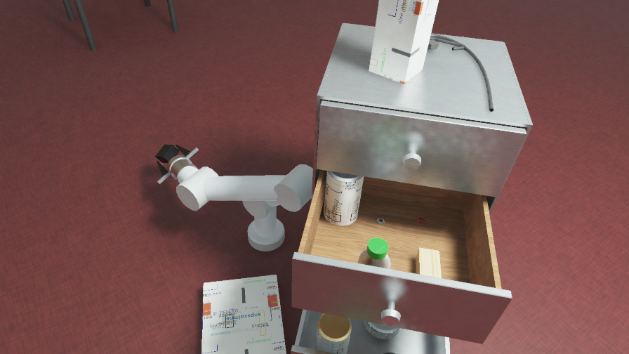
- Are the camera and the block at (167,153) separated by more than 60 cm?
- Yep.
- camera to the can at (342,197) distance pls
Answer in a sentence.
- The depth is 74.8 cm.
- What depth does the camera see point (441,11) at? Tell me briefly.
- Estimated at 239.8 cm.
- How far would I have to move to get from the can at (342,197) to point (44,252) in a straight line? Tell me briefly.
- 81.3 cm
